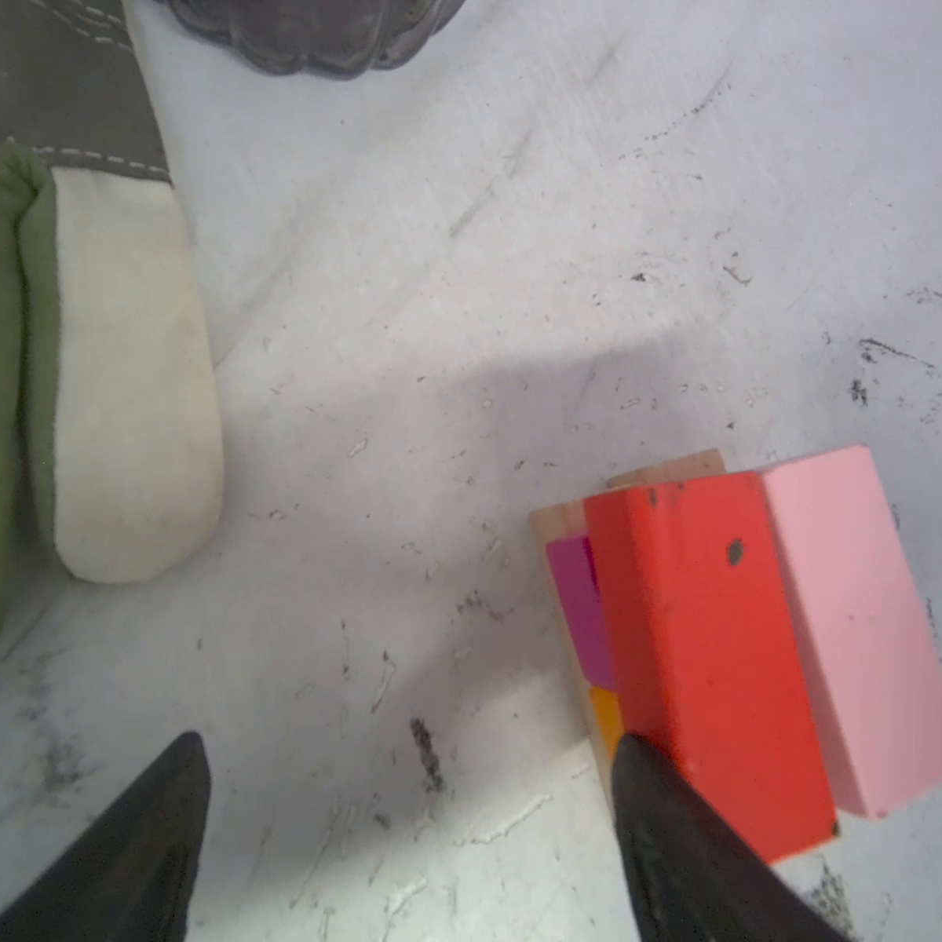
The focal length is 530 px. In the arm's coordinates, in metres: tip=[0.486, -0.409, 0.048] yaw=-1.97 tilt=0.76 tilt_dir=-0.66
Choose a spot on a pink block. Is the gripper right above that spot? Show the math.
Pink block: pixel (877, 684)
Going straight down, the gripper lands at: (385, 743)
Offset right in the image ≈ 0.084 m
Offset up in the image ≈ 0.013 m
Image right, in the arm's axes = (cos(yaw), sin(yaw)) = (cos(-1.97), sin(-1.97)) = (-0.389, -0.921)
Image up, in the arm's axes = (-sin(yaw), cos(yaw)) = (0.921, -0.389)
Move = offset right * image right + offset up * image up = 0.084 * (-0.389, -0.921) + 0.013 * (0.921, -0.389) = (-0.021, -0.082) m
Target = tip + move = (0.486, -0.409) + (-0.021, -0.082) = (0.465, -0.491) m
Distance to move = sqrt((-0.021)^2 + (-0.082)^2) = 0.085 m
Lined up (within 0.02 m)? 0.085 >= 0.02, so no
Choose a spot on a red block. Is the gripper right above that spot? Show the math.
Red block: pixel (683, 541)
Going straight down, the gripper lands at: (385, 743)
Offset right in the image ≈ 0.044 m
Offset up in the image ≈ 0.036 m
Image right, in the arm's axes = (cos(yaw), sin(yaw)) = (cos(-1.97), sin(-1.97)) = (-0.389, -0.921)
Image up, in the arm's axes = (-sin(yaw), cos(yaw)) = (0.921, -0.389)
Move = offset right * image right + offset up * image up = 0.044 * (-0.389, -0.921) + 0.036 * (0.921, -0.389) = (0.016, -0.055) m
Target = tip + move = (0.486, -0.409) + (0.016, -0.055) = (0.502, -0.464) m
Distance to move = sqrt(0.016^2 + (-0.055)^2) = 0.057 m
Lined up (within 0.02 m)? 0.057 >= 0.02, so no
